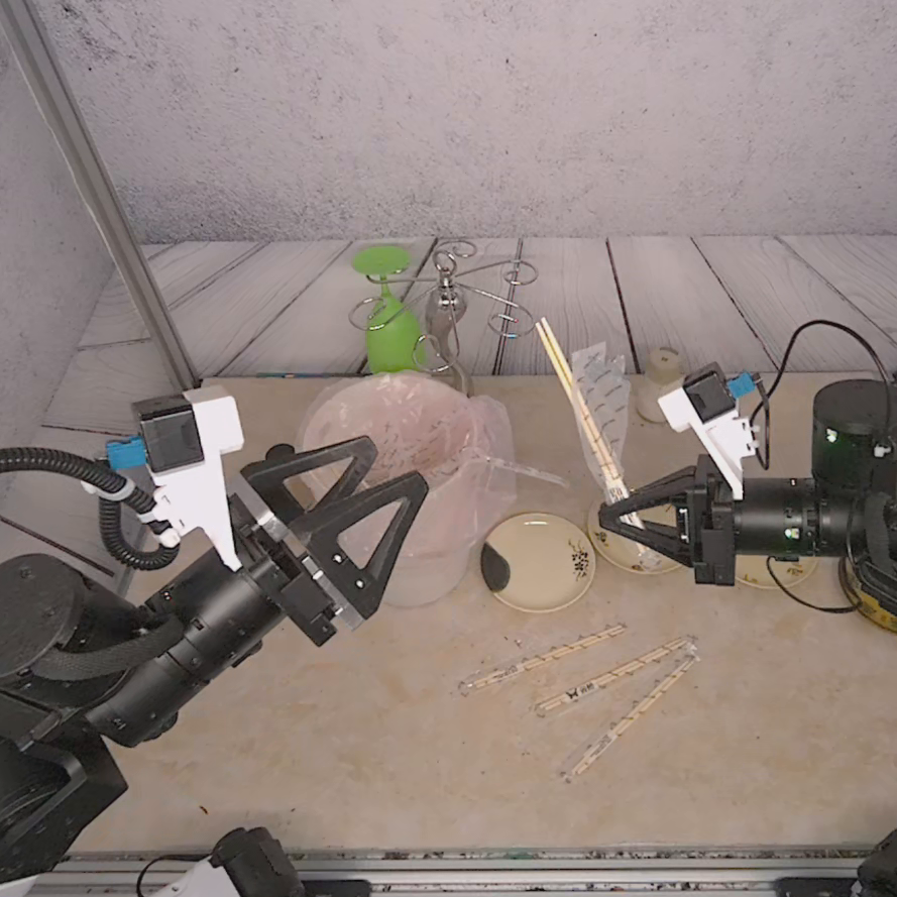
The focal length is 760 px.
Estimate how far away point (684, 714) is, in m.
0.885
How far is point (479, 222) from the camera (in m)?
1.069
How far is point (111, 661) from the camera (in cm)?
35.1
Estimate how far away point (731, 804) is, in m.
0.824
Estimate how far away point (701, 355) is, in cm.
125.6
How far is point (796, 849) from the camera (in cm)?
81.2
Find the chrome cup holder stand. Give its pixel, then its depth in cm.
(449, 287), 92.6 cm
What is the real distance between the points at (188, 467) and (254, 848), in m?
0.455
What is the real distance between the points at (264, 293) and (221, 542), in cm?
83.6
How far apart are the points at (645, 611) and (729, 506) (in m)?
0.492
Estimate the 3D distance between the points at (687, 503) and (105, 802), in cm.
39.4
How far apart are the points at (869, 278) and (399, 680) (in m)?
0.882
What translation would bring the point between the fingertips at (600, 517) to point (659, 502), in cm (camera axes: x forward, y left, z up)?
-3.3, -3.9, 1.4
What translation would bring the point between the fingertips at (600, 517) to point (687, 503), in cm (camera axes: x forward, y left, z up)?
-4.7, -5.6, 1.4
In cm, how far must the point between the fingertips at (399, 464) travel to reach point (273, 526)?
8.3
